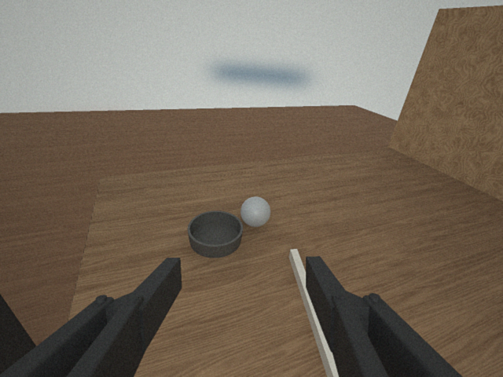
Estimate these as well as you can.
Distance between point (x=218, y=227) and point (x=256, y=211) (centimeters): 7.9 centimetres
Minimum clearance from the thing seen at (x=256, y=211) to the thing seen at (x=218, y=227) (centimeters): 1.0 centimetres
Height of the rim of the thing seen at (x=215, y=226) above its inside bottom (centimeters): 2.4 centimetres
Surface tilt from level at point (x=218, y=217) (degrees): 86°
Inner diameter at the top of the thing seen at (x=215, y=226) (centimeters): 8.6 centimetres
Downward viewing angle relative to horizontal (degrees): 31°
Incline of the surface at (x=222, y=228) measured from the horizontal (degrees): 1°
